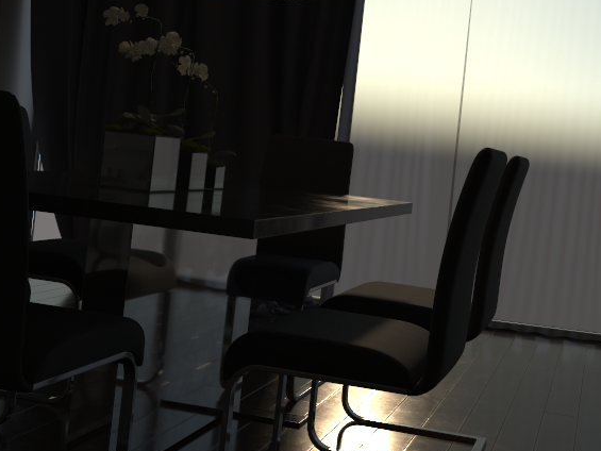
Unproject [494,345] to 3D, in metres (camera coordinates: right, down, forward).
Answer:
(1.01, 0.63, 4.88)

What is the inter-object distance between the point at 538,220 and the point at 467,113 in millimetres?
736

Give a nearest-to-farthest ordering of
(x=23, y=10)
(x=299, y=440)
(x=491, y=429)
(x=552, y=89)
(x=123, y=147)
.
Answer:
(x=123, y=147), (x=299, y=440), (x=491, y=429), (x=552, y=89), (x=23, y=10)

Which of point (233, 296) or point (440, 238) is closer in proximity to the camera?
point (233, 296)

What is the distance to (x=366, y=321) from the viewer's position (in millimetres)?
2440

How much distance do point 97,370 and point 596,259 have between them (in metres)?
3.50

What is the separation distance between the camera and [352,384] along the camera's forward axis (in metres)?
2.15

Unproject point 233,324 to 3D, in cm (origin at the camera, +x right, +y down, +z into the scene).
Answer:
(-22, 33, 318)

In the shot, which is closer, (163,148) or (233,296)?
(163,148)

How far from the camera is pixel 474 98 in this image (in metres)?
5.30

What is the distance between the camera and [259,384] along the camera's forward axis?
3677mm

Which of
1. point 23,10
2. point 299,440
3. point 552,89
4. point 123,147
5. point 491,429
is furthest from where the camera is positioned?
point 23,10

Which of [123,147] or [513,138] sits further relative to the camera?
[513,138]

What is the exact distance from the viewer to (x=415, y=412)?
11.4 ft

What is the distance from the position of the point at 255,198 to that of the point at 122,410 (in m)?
0.72

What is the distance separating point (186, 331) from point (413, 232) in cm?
275

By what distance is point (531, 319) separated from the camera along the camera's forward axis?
5.29m

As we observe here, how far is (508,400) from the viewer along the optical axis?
12.3 ft

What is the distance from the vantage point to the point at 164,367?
2.72m

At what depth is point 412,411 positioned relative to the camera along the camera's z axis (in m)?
3.48

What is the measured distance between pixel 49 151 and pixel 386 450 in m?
3.47

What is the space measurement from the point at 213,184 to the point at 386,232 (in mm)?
2631

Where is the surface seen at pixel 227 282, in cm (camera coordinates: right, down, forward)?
(-23, 18, 308)
